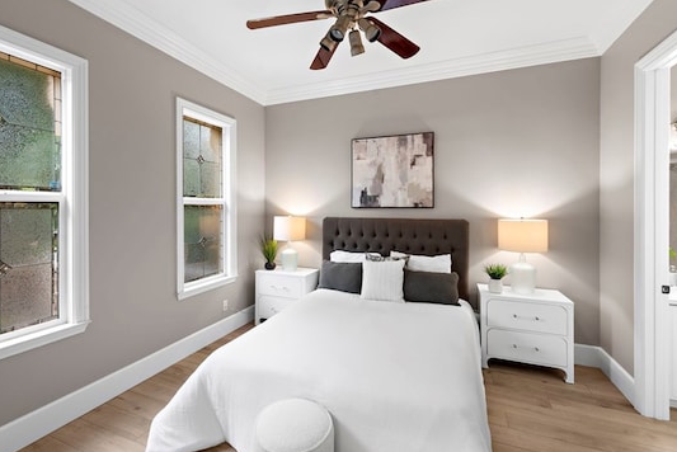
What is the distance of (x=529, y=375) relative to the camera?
291cm

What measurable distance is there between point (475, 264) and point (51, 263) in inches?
134

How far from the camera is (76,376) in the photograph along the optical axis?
2.12 meters

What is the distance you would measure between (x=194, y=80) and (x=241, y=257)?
1.89 metres

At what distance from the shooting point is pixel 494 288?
299cm

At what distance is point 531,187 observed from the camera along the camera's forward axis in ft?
10.4

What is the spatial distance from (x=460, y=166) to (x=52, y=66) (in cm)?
334

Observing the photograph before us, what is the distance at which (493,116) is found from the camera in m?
3.25

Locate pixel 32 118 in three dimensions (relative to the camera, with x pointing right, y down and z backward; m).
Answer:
(-1.86, -0.65, -1.88)

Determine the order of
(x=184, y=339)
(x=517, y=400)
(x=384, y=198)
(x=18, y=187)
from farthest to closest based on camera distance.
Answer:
(x=384, y=198)
(x=184, y=339)
(x=517, y=400)
(x=18, y=187)

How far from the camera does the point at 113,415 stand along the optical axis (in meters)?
2.16

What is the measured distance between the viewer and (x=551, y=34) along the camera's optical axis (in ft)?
9.28

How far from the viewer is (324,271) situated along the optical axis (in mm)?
3285

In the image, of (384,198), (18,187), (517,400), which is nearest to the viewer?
(18,187)

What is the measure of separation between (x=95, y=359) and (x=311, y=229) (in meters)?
2.35

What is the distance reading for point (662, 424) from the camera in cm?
230

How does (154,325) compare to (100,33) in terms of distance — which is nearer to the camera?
(100,33)

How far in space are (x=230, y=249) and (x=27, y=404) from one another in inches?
78.5

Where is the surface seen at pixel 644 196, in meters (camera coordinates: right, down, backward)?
(1.96, -0.20, -2.29)

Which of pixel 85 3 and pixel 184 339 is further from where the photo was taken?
pixel 184 339

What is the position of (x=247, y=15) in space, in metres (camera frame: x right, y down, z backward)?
(-0.69, -1.57, -2.38)

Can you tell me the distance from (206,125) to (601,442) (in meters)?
3.84

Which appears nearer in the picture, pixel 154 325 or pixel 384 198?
pixel 154 325
